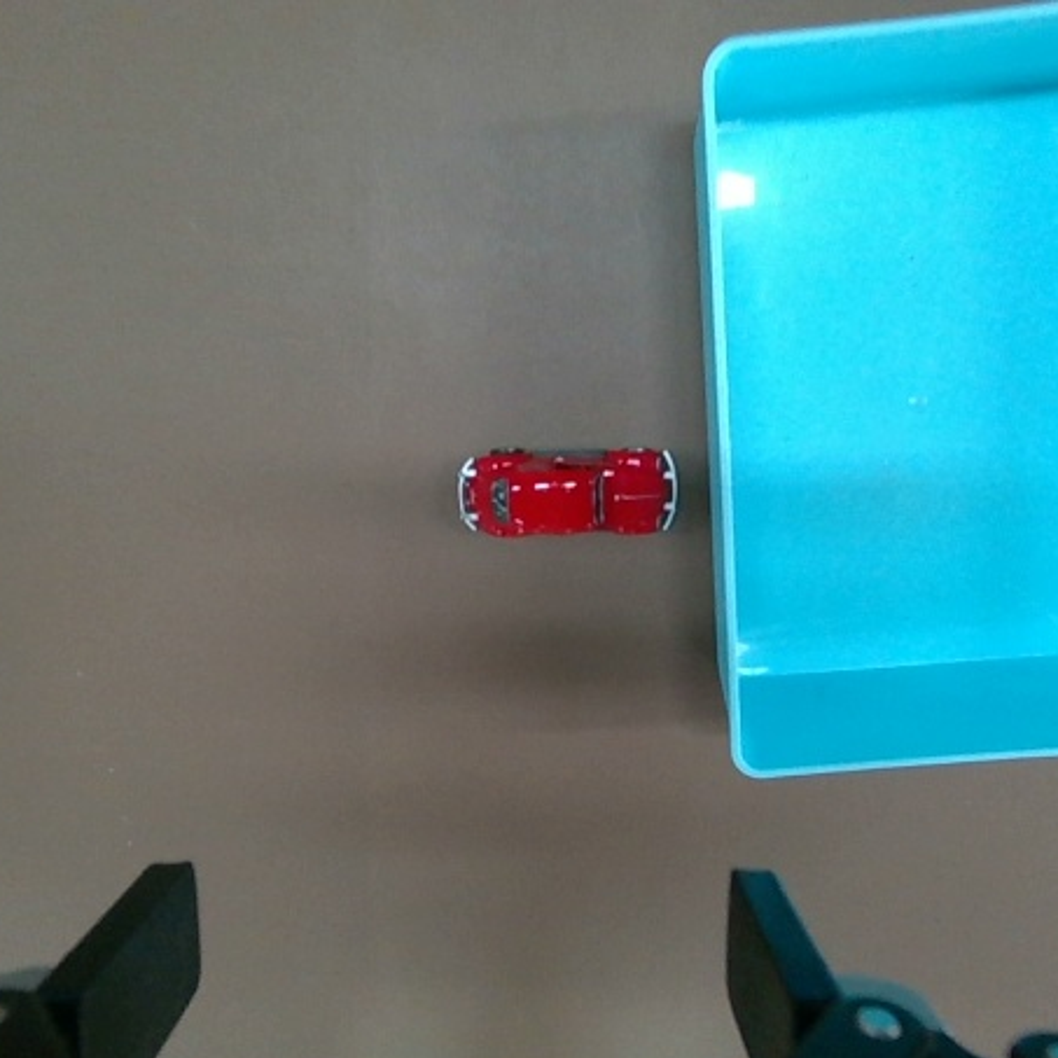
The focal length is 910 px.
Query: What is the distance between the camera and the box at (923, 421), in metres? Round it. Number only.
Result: 0.48
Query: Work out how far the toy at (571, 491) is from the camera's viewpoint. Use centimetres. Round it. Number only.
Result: 46
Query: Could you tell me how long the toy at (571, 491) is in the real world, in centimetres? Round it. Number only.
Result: 11
